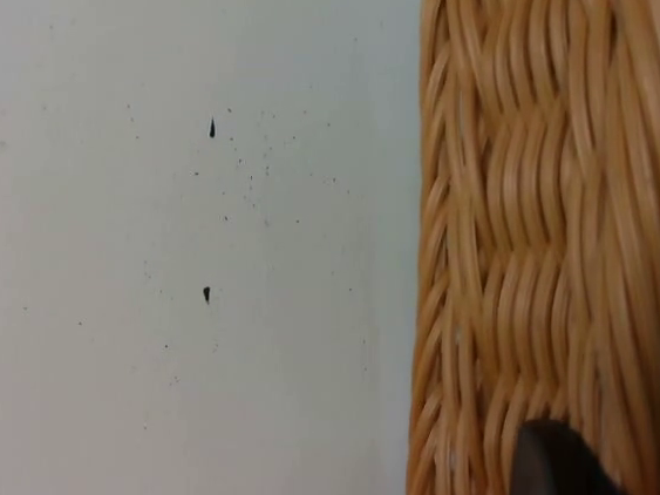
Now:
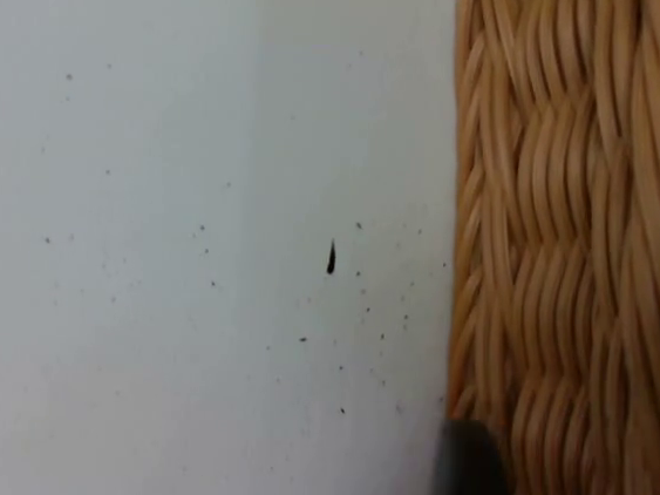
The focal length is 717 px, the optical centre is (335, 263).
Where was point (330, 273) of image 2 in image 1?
[211, 137]
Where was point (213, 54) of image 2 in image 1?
[130, 15]
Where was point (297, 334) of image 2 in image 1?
[190, 168]
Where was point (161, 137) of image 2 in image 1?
[102, 59]
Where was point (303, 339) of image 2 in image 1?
[194, 171]
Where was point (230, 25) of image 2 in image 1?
out of view
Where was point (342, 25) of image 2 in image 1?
out of view
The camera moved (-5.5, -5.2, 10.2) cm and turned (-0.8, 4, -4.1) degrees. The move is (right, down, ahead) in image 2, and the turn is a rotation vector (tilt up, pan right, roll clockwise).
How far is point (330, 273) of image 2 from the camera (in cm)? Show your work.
In image 1: (211, 137)
Lens distortion: small
Corrected for the turn = (211, 137) rotated by (0.8, -4, 4.1) degrees = (168, 114)
Shift in x = 168 - 330 = -162 px
Pixels from centre = 168 - 335 = -167 px
Depth = (focal length · move right - pixels from centre · move ahead) / shift = (717 · (-5.5) - (-167) · 10.2) / (-162) = (-3943.5 - (-1703.4)) / (-162) = -2240.1 / (-162) = 13.8 cm
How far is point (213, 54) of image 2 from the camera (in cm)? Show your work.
In image 1: (130, 15)
Lens distortion: small
Corrected for the turn = (130, 15) rotated by (0.8, -4, 4.1) degrees = (93, -18)
Shift in x = 93 - 213 = -120 px
Pixels from centre = 93 - 335 = -242 px
Depth = (focal length · move right - pixels from centre · move ahead) / shift = (717 · (-5.5) - (-242) · 10.2) / (-120) = (-3943.5 - (-2468.4)) / (-120) = -1475.1 / (-120) = 12.3 cm
